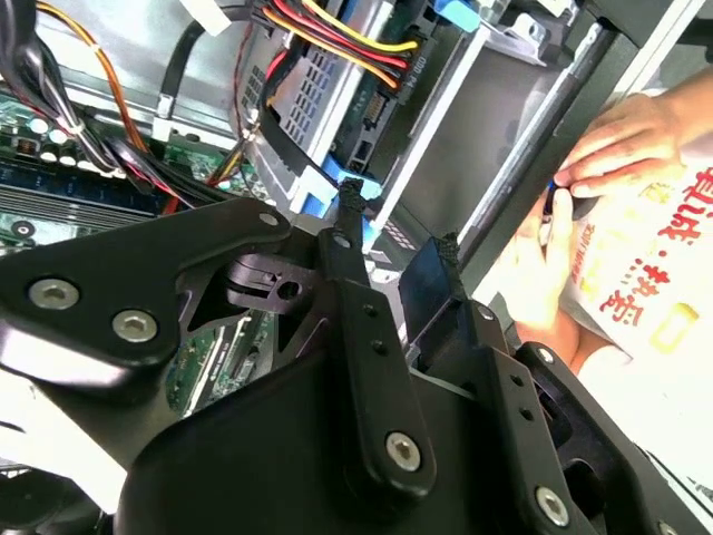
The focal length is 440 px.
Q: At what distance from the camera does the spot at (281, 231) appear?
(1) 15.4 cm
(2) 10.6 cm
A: 2
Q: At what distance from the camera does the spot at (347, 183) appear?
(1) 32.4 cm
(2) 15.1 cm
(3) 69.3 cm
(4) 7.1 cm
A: 2
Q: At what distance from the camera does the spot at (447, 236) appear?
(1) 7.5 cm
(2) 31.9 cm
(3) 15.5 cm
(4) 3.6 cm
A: 3
